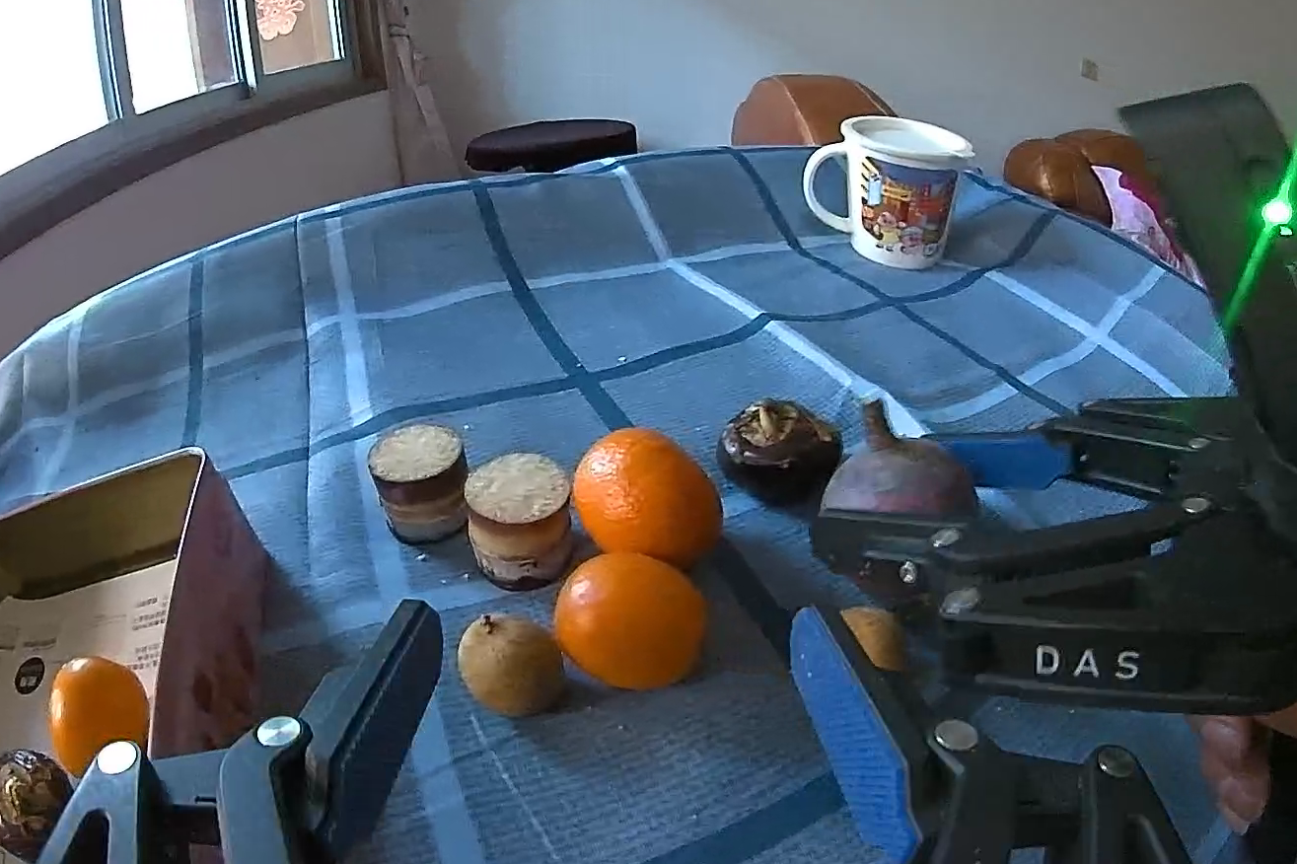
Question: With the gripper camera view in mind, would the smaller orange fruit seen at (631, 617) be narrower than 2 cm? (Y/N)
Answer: N

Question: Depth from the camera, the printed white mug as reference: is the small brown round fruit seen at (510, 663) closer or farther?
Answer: closer

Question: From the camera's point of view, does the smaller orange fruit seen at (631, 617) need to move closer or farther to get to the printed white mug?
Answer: farther

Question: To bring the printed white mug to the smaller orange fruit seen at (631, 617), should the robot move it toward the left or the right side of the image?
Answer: left

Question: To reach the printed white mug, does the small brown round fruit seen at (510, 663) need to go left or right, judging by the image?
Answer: right

